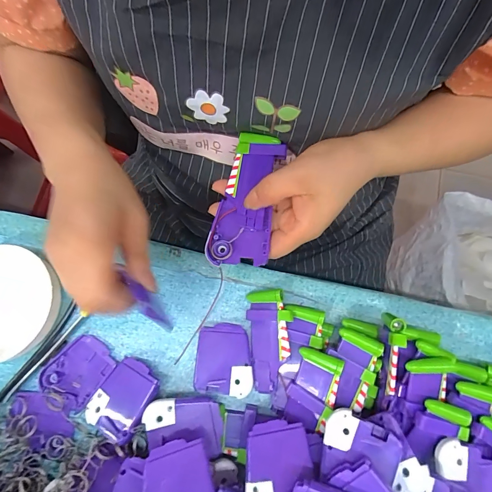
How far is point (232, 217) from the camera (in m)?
0.282
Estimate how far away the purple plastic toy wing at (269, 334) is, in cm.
30.5
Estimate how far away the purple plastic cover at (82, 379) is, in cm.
30.1
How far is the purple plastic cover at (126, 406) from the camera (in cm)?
28.9
